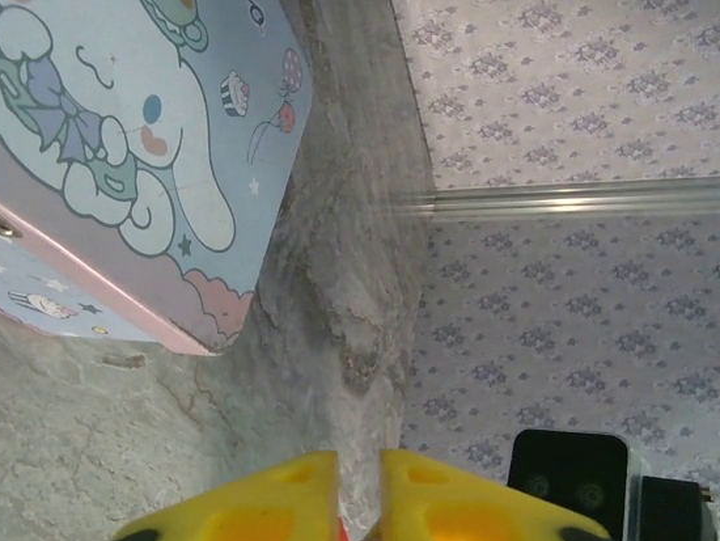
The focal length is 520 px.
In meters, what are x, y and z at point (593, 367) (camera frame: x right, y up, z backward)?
(0.324, -0.135, -0.713)

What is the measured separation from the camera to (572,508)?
16.8cm

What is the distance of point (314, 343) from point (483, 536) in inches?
13.30

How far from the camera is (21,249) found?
0.355 ft

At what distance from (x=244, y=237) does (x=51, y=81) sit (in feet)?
0.254

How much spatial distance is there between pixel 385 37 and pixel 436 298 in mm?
411

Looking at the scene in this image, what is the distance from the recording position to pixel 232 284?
0.542 feet

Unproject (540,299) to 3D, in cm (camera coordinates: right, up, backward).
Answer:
(27.4, -4.4, -78.8)

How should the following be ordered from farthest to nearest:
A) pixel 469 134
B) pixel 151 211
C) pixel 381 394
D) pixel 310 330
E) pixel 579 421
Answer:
1. pixel 469 134
2. pixel 579 421
3. pixel 381 394
4. pixel 310 330
5. pixel 151 211

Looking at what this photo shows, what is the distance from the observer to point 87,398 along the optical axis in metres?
0.199

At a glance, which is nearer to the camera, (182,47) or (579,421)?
(182,47)

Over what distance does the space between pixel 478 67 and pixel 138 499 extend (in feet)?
2.113

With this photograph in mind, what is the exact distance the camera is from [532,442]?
0.187 m

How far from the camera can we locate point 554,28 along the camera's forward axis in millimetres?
626

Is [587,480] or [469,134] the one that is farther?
[469,134]

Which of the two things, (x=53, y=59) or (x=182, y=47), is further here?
(x=182, y=47)

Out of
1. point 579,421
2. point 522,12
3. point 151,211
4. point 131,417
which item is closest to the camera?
point 151,211

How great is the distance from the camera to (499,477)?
67.0 centimetres

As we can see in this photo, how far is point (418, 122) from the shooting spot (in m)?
0.719

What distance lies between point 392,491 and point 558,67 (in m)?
0.711

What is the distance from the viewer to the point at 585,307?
2.497ft

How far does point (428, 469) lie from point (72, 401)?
16.8cm

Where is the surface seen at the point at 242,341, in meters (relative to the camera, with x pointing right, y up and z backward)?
(-0.070, -0.042, -0.305)
